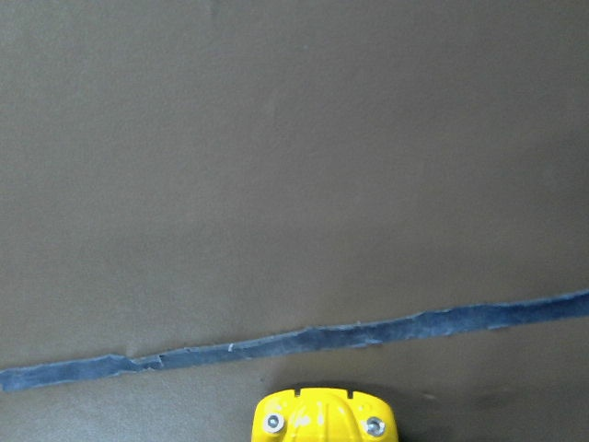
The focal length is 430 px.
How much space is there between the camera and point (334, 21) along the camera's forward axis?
115mm

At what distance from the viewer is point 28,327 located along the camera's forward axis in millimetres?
155

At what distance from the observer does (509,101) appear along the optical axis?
0.117 meters

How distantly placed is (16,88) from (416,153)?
12.1cm

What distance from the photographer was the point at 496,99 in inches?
4.62

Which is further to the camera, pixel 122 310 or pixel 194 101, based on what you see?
pixel 122 310

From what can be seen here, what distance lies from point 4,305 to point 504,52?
181mm

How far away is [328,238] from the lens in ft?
0.440

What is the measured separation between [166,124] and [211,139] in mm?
14

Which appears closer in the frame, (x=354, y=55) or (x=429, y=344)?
(x=354, y=55)

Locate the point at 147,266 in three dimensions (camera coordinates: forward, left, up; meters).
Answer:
(0.143, 0.049, -0.014)

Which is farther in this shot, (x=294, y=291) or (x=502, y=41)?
(x=294, y=291)

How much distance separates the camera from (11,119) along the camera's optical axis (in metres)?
0.131

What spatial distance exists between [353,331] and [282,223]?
0.145 feet

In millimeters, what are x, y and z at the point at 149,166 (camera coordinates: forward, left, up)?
(132, 45, 18)

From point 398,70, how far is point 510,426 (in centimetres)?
12.7

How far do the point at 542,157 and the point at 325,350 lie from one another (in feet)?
0.295

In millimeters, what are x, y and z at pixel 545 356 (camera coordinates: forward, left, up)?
(140, -82, -44)

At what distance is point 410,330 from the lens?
0.463ft

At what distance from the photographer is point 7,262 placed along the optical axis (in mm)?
147

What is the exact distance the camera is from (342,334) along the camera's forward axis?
0.473 ft
